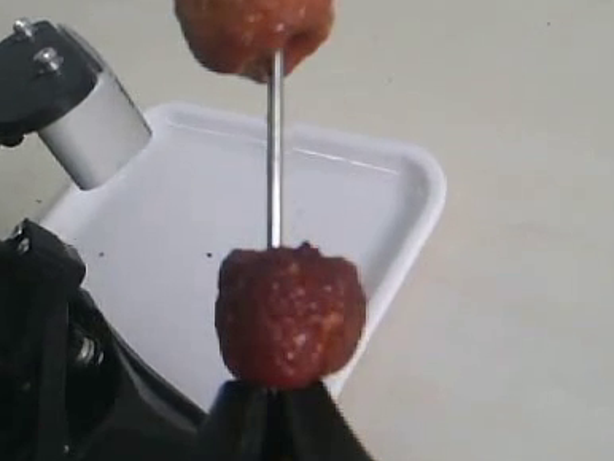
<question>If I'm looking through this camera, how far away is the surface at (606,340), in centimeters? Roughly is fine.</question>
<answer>25 centimeters</answer>
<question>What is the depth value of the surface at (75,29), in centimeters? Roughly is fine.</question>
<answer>53 centimeters</answer>
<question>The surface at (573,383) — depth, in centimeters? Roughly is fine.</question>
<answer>25 centimeters</answer>
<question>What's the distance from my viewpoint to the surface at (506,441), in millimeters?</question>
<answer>247 millimeters</answer>
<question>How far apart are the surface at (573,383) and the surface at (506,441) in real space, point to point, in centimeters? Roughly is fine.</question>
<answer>3 centimeters</answer>
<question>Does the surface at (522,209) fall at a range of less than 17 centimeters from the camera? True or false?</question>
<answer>False</answer>
